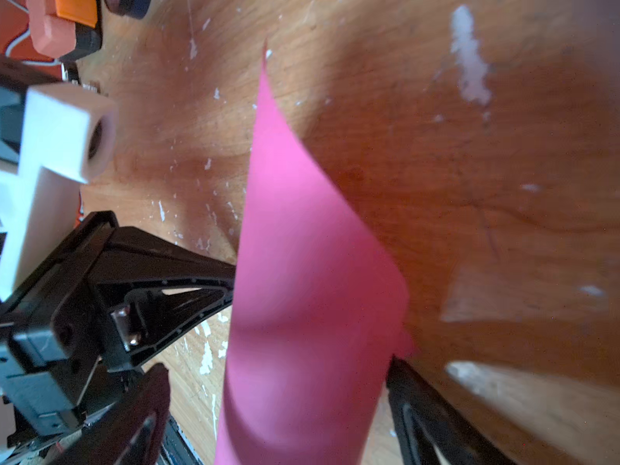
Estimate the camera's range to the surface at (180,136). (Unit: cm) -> 20.2 centimetres
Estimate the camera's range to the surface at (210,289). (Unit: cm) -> 14.5 centimetres
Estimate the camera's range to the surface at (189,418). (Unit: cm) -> 26.2 centimetres
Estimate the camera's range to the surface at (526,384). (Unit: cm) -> 8.6 centimetres
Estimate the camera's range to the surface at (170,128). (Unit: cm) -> 21.0 centimetres
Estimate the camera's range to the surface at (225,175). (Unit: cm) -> 16.8 centimetres
